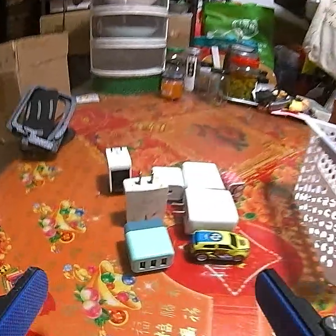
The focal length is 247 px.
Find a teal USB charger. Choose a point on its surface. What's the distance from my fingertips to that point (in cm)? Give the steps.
Where the fingertips would meet: pixel (151, 262), depth ≈ 13.1 cm
Teal USB charger: pixel (149, 249), depth ≈ 23.9 cm
Ahead = object depth − fingertip depth = 23.9 − 13.1 = 10.8 cm
Right of the fingertips ≈ -0.2 cm
Down from the fingertips ≈ 1.5 cm
Distance = √(ahead² + right² + down²) = √(10.8² + (-0.2)² + 1.5²) = 10.9 cm
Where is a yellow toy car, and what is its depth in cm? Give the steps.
Position in the image: (217, 247)
Edges: (218, 260), (218, 230)
Size in pixels = 260 − 230 = 30 px
True size ≈ 3.3 cm
Distance from the camera = focal length × true size / size in pixels = 247 × 3.3 / 30 = 27.2 cm
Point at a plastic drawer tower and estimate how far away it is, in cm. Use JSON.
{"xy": [129, 18], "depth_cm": 60.2}
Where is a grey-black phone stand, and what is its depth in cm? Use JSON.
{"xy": [43, 120], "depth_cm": 41.7}
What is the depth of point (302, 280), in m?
0.246
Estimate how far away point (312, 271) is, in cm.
25.6
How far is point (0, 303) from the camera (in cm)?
7.6
